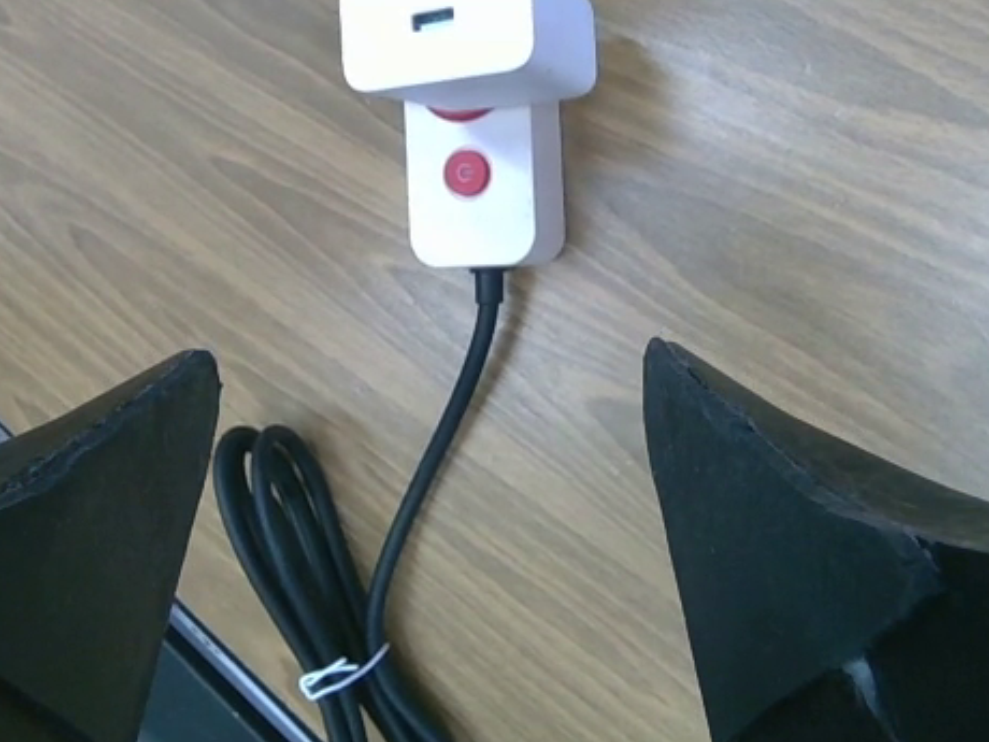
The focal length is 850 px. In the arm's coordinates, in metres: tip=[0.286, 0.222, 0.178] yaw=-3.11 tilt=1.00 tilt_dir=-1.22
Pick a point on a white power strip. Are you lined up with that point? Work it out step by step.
White power strip: pixel (484, 173)
Spot straight below the gripper: (643, 331)
Gap right in the image ~ -0.041 m
Gap up in the image ~ 0.052 m
Image right, in the arm's axes = (cos(yaw), sin(yaw)) = (cos(-3.11), sin(-3.11)) = (-1.000, -0.032)
Image up, in the arm's axes = (-sin(yaw), cos(yaw)) = (0.032, -1.000)
Move = gap right * image right + gap up * image up = -0.041 * (-1.000, -0.032) + 0.052 * (0.032, -1.000) = (0.043, -0.051) m
Target = tip + move = (0.286, 0.222) + (0.043, -0.051) = (0.329, 0.171) m
Length of the move = sqrt(0.043**2 + (-0.051)**2) = 0.067 m
Lined up (within 0.02 m)? 0.067 >= 0.02, so no
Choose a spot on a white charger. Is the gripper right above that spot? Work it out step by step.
White charger: pixel (461, 31)
Spot straight below the gripper: (643, 331)
Gap right in the image ~ -0.021 m
Gap up in the image ~ 0.078 m
Image right, in the arm's axes = (cos(yaw), sin(yaw)) = (cos(-3.11), sin(-3.11)) = (-1.000, -0.032)
Image up, in the arm's axes = (-sin(yaw), cos(yaw)) = (0.032, -1.000)
Move = gap right * image right + gap up * image up = -0.021 * (-1.000, -0.032) + 0.078 * (0.032, -1.000) = (0.023, -0.077) m
Target = tip + move = (0.286, 0.222) + (0.023, -0.077) = (0.309, 0.145) m
Length of the move = sqrt(0.023**2 + (-0.077)**2) = 0.080 m
Lined up (within 0.02 m)? 0.080 >= 0.02, so no
